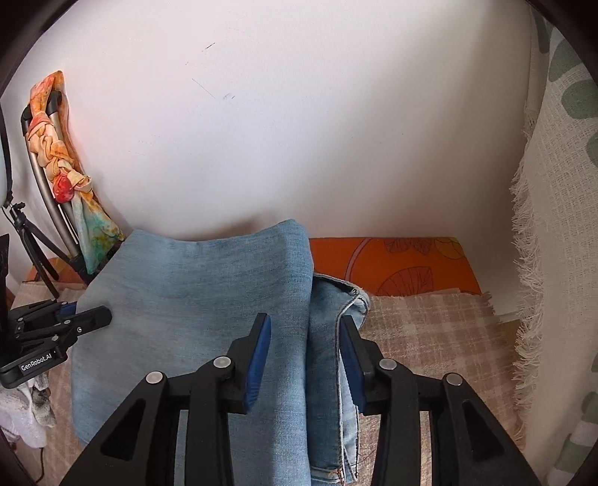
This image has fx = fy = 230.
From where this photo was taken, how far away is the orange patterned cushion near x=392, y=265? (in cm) 25.0 cm.
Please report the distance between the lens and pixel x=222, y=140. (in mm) 173 mm.
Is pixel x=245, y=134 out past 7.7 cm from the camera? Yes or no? Yes.
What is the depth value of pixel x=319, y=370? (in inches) 5.2 in.
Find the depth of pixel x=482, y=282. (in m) 0.237 m.
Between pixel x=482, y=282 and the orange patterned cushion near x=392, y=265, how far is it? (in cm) 13.9 cm.
